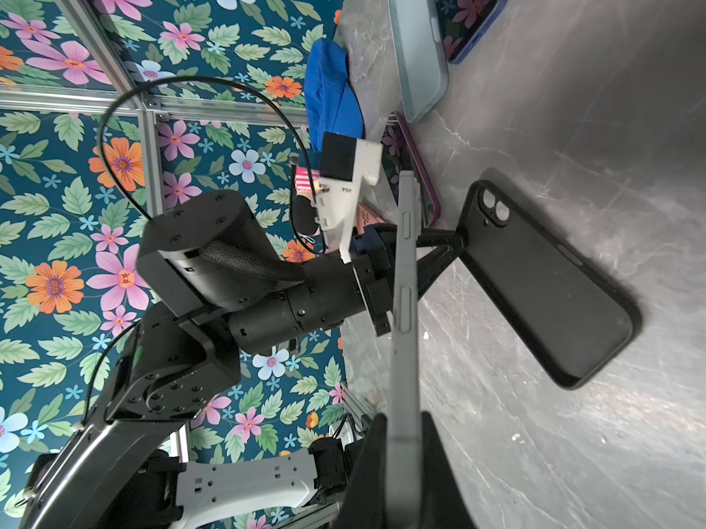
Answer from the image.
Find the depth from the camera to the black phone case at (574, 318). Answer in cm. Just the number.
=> 19.6
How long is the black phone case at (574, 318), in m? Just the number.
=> 0.158
